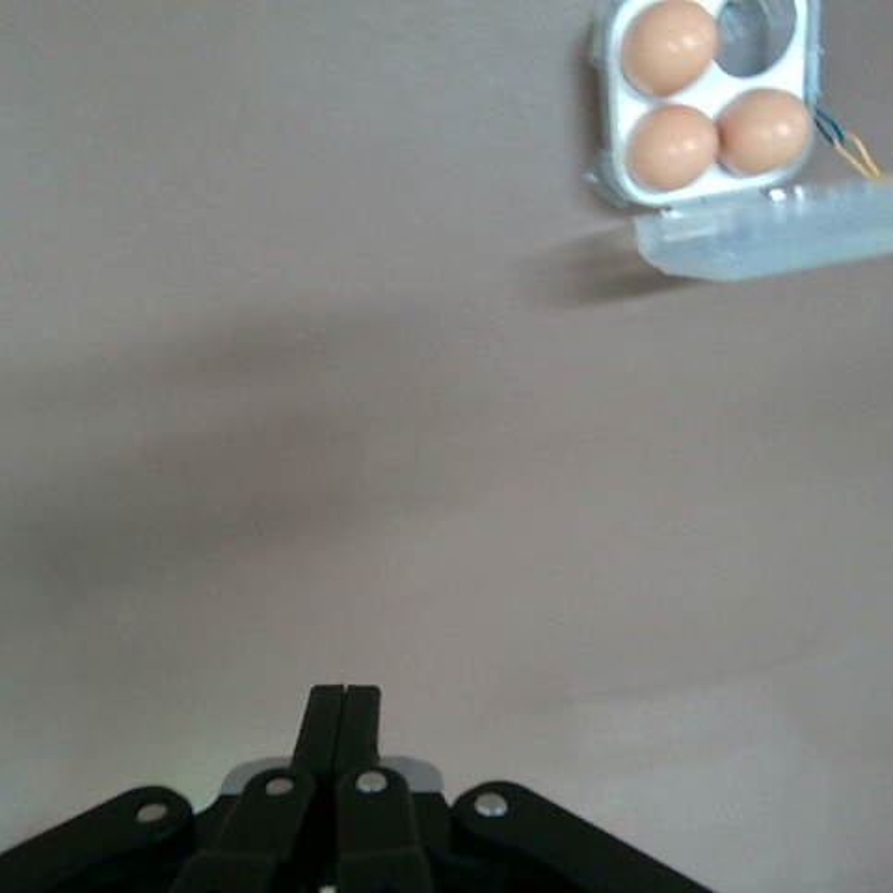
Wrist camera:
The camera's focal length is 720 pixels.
With the gripper opened to 0.02 meters, will the small smooth orange-brown egg at [767, 129] fit between the fingers?
Answer:
nope
How far is the small smooth orange-brown egg at [767, 129] from where the picture was taken?
Answer:
approx. 0.343 meters
